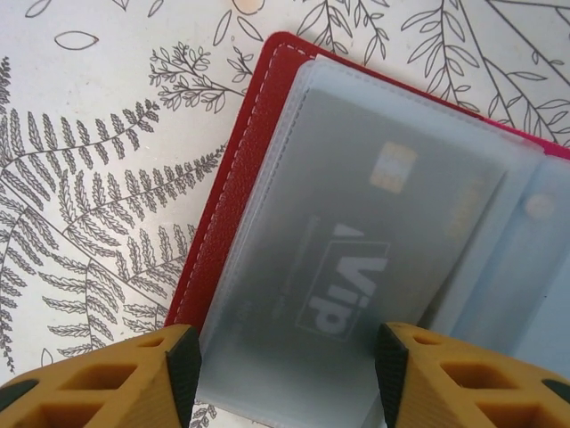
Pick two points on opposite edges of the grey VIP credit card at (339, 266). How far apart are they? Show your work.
Physical span ≈ 8.8 cm
Endpoints: (272, 407), (412, 118)
Span in pixels = √((412 - 272)² + (407 - 118)²) = 321 px
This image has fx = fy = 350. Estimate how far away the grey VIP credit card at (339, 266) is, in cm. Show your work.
Depth = focal length · physical span / span in pixels = 350 · 8.8 / 321 = 9.6 cm
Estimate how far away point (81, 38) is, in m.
0.10
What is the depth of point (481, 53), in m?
0.09
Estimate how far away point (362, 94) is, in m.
0.08
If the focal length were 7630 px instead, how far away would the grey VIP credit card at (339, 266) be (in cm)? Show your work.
Depth = focal length · physical span / span in pixels = 7630 · 8.8 / 321 = 209.2 cm
